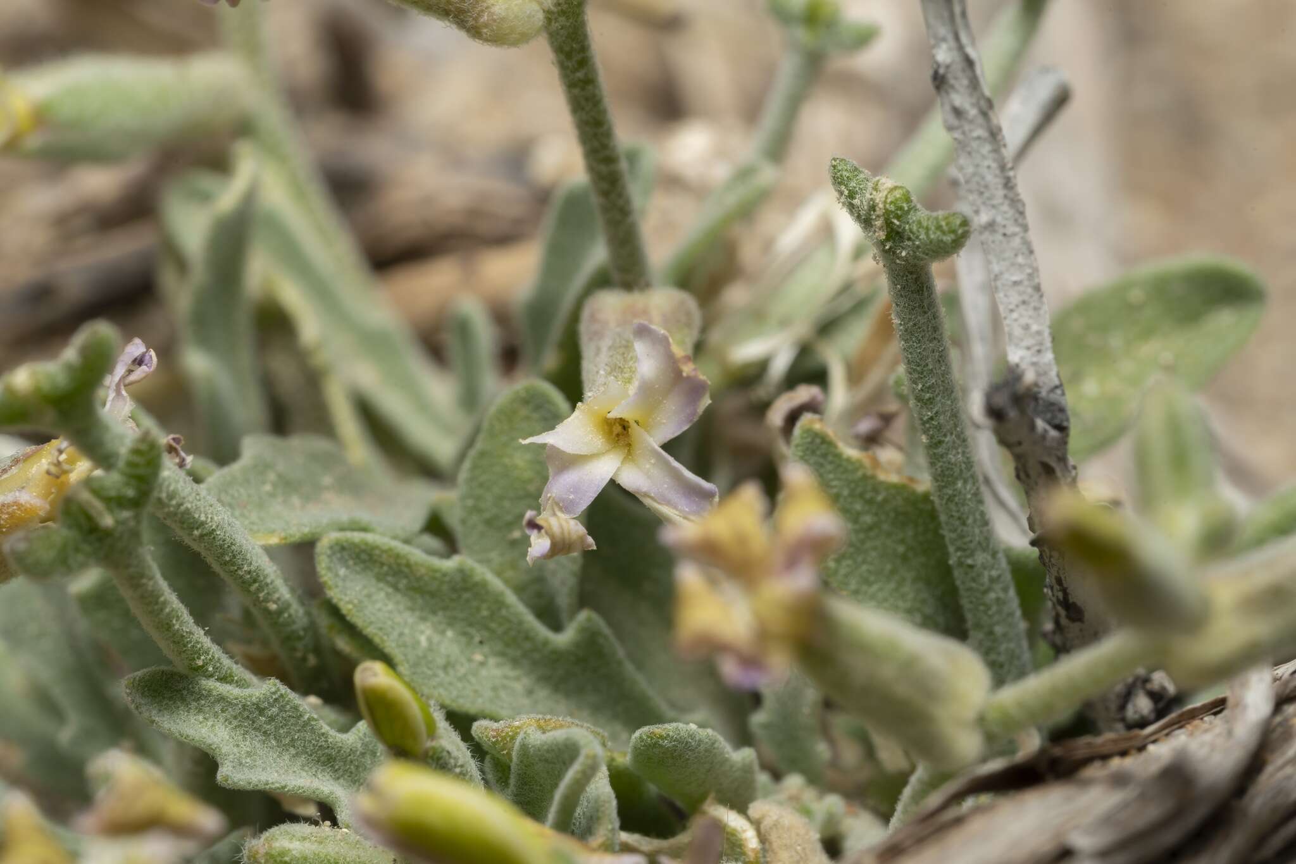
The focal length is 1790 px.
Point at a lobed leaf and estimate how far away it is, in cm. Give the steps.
Position in the image: (481, 637)
Endpoints: (317, 562), (667, 718)
Apparent size = √((667 − 317)² + (718 − 562)²) = 383 px
Physical size ≈ 2.0 cm
Distance from the camera = focal length × physical size / apparent size = 1790 × 2.0 / 383 = 9.3 cm
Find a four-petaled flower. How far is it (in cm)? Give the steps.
Position in the image: (629, 441)
Endpoints: (535, 557), (691, 360)
Apparent size = √((691 − 535)² + (557 − 360)²) = 251 px
Physical size ≈ 1.2 cm
Distance from the camera = focal length × physical size / apparent size = 1790 × 1.2 / 251 = 8.6 cm
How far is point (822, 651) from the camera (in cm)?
6.8
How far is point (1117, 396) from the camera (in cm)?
10.5
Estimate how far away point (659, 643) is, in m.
0.100
